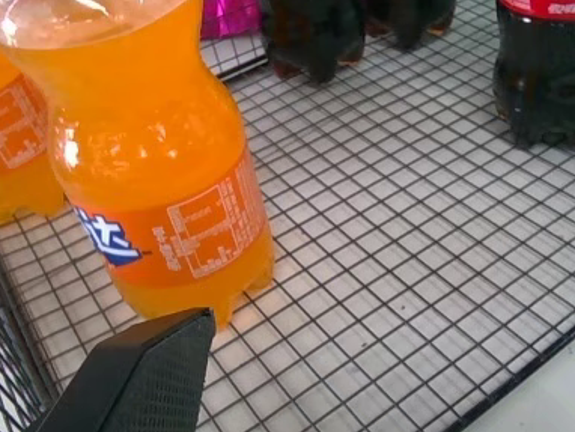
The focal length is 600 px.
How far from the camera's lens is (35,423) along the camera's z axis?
0.228 feet

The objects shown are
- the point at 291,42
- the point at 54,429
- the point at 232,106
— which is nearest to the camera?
the point at 54,429

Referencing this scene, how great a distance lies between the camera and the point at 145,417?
0.248 feet

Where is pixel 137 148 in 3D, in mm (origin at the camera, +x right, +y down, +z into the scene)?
(-43, -20, 182)

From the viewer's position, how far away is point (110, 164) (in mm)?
183

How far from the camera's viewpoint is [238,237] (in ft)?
0.699

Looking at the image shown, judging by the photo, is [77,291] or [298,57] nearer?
[77,291]

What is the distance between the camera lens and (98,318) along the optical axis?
9.81 inches

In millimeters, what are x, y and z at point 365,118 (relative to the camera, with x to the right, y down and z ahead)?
(43, -53, 329)

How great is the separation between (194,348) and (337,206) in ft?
0.617

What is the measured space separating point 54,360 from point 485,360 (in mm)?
166

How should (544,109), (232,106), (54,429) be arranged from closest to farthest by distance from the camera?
(54,429)
(232,106)
(544,109)

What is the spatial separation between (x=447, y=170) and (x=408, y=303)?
84 mm

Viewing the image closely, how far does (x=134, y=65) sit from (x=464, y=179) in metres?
0.164

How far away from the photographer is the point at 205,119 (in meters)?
0.191

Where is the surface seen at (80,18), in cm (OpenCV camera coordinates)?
(-5.2, -5.0, 16.2)

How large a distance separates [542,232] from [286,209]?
11.6 centimetres

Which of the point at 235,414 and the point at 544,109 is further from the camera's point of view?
the point at 544,109

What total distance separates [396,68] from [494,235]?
15.4 cm

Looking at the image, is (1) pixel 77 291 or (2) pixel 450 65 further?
(2) pixel 450 65

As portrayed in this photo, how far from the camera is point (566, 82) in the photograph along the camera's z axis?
24.7cm

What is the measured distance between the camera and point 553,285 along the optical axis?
8.65 inches

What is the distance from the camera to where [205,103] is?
192mm
